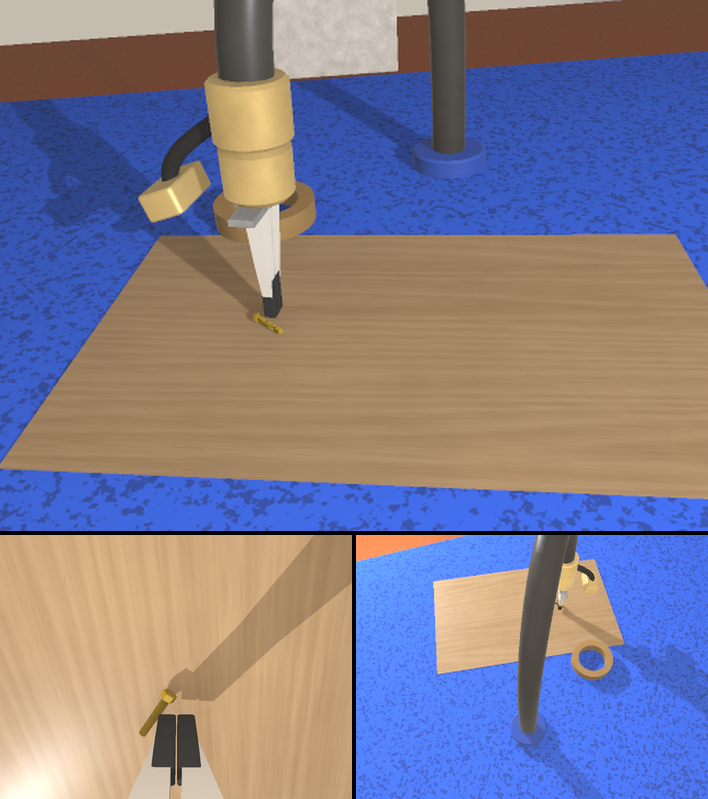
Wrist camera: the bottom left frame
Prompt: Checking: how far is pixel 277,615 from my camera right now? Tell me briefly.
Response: About 10.1 cm from the camera.

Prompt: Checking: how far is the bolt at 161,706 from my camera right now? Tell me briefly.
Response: About 11.3 cm from the camera.

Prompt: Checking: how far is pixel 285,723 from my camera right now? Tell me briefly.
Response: About 12.1 cm from the camera.

